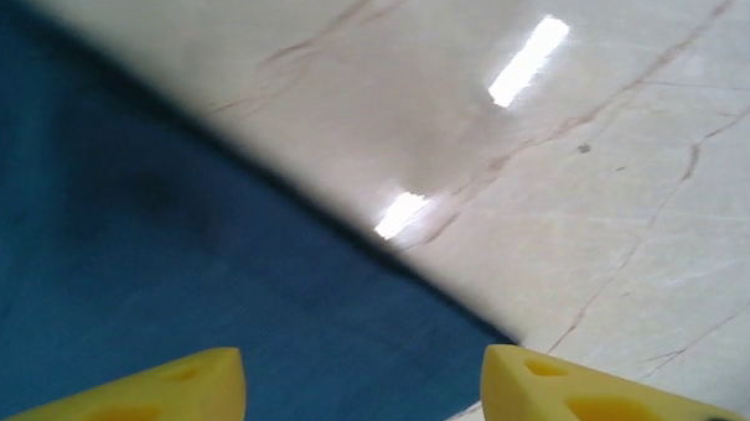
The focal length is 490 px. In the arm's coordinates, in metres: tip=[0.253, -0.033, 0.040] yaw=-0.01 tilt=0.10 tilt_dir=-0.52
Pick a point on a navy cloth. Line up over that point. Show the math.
Navy cloth: at (129, 248)
Going straight down, the gripper lands at: (349, 265)
Gap right in the image ≈ -0.052 m
Gap up in the image ≈ 0.009 m
Image right, in the arm's axes = (cos(yaw), sin(yaw)) = (cos(-0.01), sin(-0.01)) = (1.000, -0.010)
Image up, in the arm's axes = (-sin(yaw), cos(yaw)) = (0.010, 1.000)
Move = gap right · image right + gap up · image up = -0.052 · (1.000, -0.010) + 0.009 · (0.010, 1.000) = (-0.052, 0.010) m
Target = tip + move = (0.253, -0.033) + (-0.052, 0.010) = (0.201, -0.023) m
Distance to move = √((-0.052)² + 0.010²) = 0.053 m
Lined up to begin with (within 0.02 m)? 0.053 ≥ 0.02, so no
